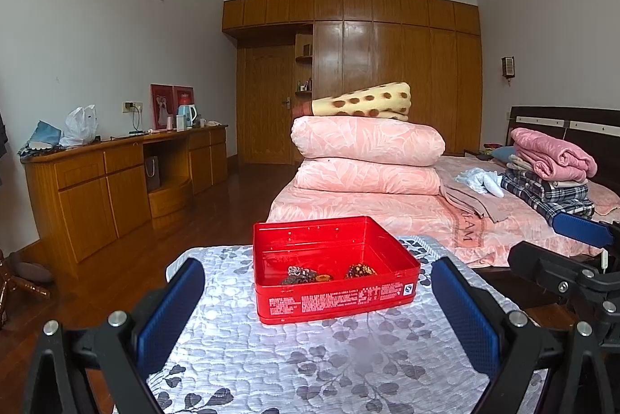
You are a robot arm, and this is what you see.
Q: Which image half, left or right, should the arm drop a lid in so it shares a side with the wooden dresser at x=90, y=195?
A: Left
Q: Assuming grippers parked at each side edge of the image and the closer one picks things up, will the left gripper pick up the wooden dresser?
A: Yes
